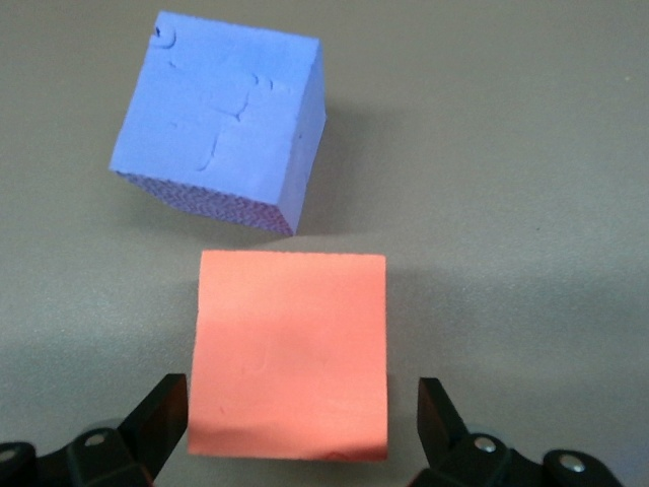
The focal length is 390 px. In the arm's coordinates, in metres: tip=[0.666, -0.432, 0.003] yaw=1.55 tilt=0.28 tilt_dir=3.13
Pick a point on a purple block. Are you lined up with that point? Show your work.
Purple block: at (218, 122)
Going straight down, the gripper lands at: (303, 396)
Gap right in the image ≈ -0.024 m
Gap up in the image ≈ 0.098 m
Image right, in the arm's axes = (cos(yaw), sin(yaw)) = (cos(1.55), sin(1.55)) = (0.021, 1.000)
Image up, in the arm's axes = (-sin(yaw), cos(yaw)) = (-1.000, 0.021)
Move = gap right × image right + gap up × image up = -0.024 × (0.021, 1.000) + 0.098 × (-1.000, 0.021) = (-0.099, -0.022) m
New position = tip + move = (0.666, -0.432) + (-0.099, -0.022) = (0.567, -0.454) m
Length of the move = √((-0.099)² + (-0.022)²) = 0.101 m
Lined up (within 0.02 m)? 0.101 ≥ 0.02, so no
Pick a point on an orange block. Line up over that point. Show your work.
Orange block: at (291, 345)
Going straight down, the gripper lands at: (303, 396)
Gap right in the image ≈ 0.001 m
Gap up in the image ≈ 0.024 m
Image right, in the arm's axes = (cos(yaw), sin(yaw)) = (cos(1.55), sin(1.55)) = (0.021, 1.000)
Image up, in the arm's axes = (-sin(yaw), cos(yaw)) = (-1.000, 0.021)
Move = gap right × image right + gap up × image up = 0.001 × (0.021, 1.000) + 0.024 × (-1.000, 0.021) = (-0.024, 0.002) m
New position = tip + move = (0.666, -0.432) + (-0.024, 0.002) = (0.642, -0.430) m
Length of the move = √((-0.024)² + 0.002²) = 0.024 m
Already lined up (within 0.02 m)? 0.024 ≥ 0.02, so no
